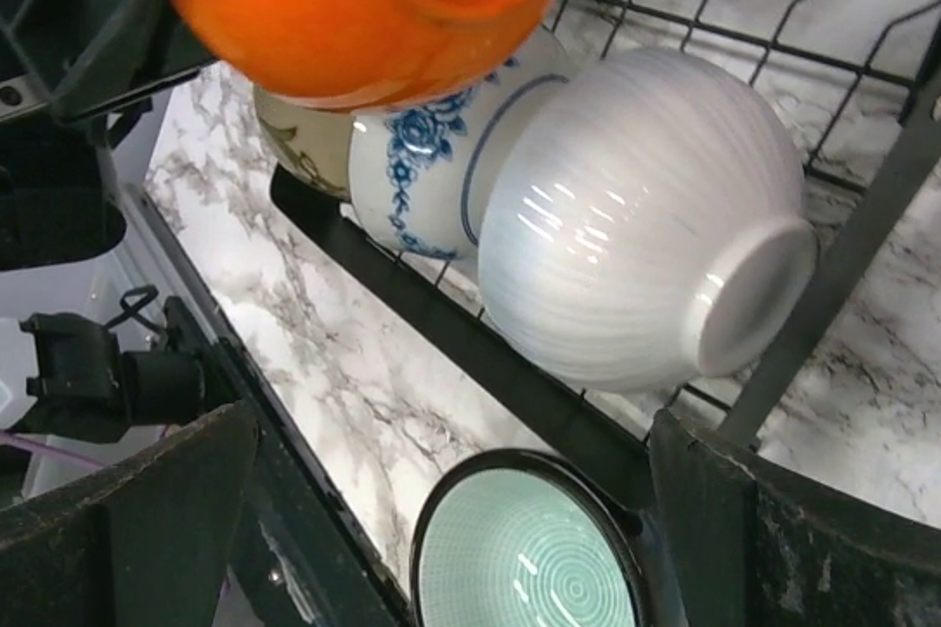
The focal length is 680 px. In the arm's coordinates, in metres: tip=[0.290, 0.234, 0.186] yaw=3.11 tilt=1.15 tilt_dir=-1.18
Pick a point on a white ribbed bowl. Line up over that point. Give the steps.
White ribbed bowl: pixel (648, 248)
Spot straight below the gripper: (746, 415)
Error right in the image ≈ 0.019 m (measured parallel to the ground, though from here the point appears left of the landing spot)
Error up in the image ≈ 0.047 m
Image right, in the arm's axes = (cos(yaw), sin(yaw)) = (cos(3.11), sin(3.11)) = (-1.000, 0.032)
Image up, in the arm's axes = (-sin(yaw), cos(yaw)) = (-0.032, -1.000)
Move = error right × image right + error up × image up = 0.019 × (-1.000, 0.032) + 0.047 × (-0.032, -1.000) = (-0.021, -0.046) m
Goal = tip + move = (0.290, 0.234) + (-0.021, -0.046) = (0.269, 0.188) m
Distance to move = √((-0.021)² + (-0.046)²) = 0.051 m
Lined up before moving (within 0.02 m)? 0.051 ≥ 0.02, so no
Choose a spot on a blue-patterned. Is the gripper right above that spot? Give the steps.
Blue-patterned: pixel (425, 130)
Spot straight below the gripper: (746, 415)
Error right in the image ≈ -0.065 m
Error up in the image ≈ 0.104 m
Image right, in the arm's axes = (cos(yaw), sin(yaw)) = (cos(3.11), sin(3.11)) = (-1.000, 0.032)
Image up, in the arm's axes = (-sin(yaw), cos(yaw)) = (-0.032, -1.000)
Move = error right × image right + error up × image up = -0.065 × (-1.000, 0.032) + 0.104 × (-0.032, -1.000) = (0.062, -0.106) m
Goal = tip + move = (0.290, 0.234) + (0.062, -0.106) = (0.352, 0.128) m
Distance to move = √(0.062² + (-0.106)²) = 0.123 m
Lined up (within 0.02 m)? 0.123 ≥ 0.02, so no
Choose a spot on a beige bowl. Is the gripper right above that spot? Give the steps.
Beige bowl: pixel (309, 141)
Spot straight below the gripper: (746, 415)
Error right in the image ≈ -0.145 m
Error up in the image ≈ 0.124 m
Image right, in the arm's axes = (cos(yaw), sin(yaw)) = (cos(3.11), sin(3.11)) = (-1.000, 0.032)
Image up, in the arm's axes = (-sin(yaw), cos(yaw)) = (-0.032, -1.000)
Move = error right × image right + error up × image up = -0.145 × (-1.000, 0.032) + 0.124 × (-0.032, -1.000) = (0.141, -0.129) m
Goal = tip + move = (0.290, 0.234) + (0.141, -0.129) = (0.431, 0.105) m
Distance to move = √(0.141² + (-0.129)²) = 0.191 m
Lined up (within 0.02 m)? 0.191 ≥ 0.02, so no
